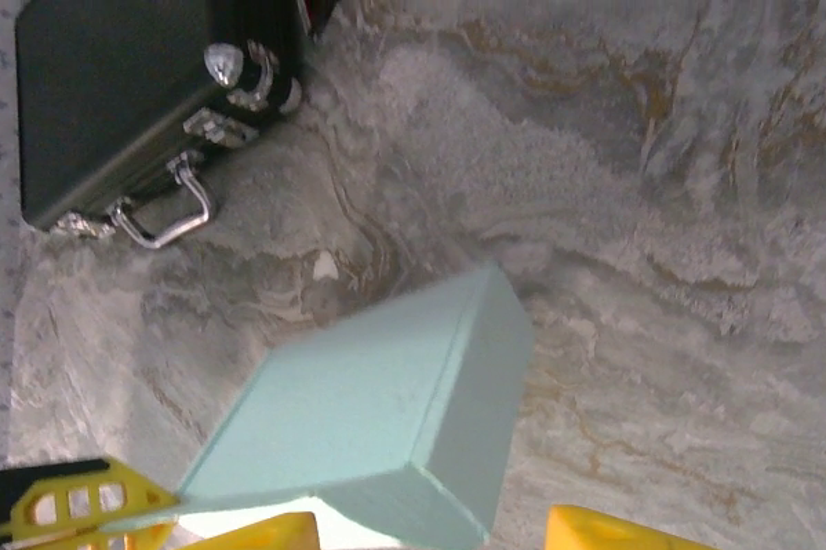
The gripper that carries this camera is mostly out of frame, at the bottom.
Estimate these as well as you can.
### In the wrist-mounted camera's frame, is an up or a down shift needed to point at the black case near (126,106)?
Up

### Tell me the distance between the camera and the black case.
13.9 inches

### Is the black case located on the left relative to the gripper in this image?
Yes

